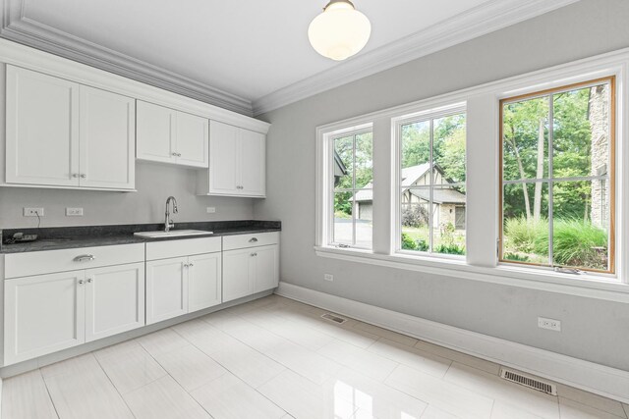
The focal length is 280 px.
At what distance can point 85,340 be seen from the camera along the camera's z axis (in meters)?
2.25

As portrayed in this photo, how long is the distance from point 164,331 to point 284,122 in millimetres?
2821

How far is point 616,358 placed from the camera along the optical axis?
181cm

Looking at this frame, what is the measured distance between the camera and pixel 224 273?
3.25 metres

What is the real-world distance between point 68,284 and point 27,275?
247 mm

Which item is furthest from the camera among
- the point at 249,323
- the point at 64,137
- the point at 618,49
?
the point at 249,323

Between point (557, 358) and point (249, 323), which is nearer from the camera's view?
point (557, 358)

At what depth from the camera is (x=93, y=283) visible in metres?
2.29

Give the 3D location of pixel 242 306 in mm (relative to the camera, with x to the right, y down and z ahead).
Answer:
(-881, 1186, 3451)

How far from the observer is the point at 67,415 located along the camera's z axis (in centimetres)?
163

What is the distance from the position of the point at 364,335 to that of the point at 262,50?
2.95m

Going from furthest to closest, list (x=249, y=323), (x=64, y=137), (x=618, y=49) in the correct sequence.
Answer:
(x=249, y=323)
(x=64, y=137)
(x=618, y=49)

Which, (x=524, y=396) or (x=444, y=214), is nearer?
(x=524, y=396)

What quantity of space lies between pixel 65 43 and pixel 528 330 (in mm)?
4532

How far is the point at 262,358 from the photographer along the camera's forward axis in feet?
7.42

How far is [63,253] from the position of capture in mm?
2150

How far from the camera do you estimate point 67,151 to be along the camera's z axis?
236 centimetres

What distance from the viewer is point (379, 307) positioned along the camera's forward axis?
9.55 feet

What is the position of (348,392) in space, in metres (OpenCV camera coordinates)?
(0.22, 1.20, 1.85)

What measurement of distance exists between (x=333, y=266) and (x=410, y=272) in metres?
0.94

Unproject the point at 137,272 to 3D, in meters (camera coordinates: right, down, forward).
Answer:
(-1.59, 0.57, 2.54)

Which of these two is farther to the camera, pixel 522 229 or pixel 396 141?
pixel 396 141

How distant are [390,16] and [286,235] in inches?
106
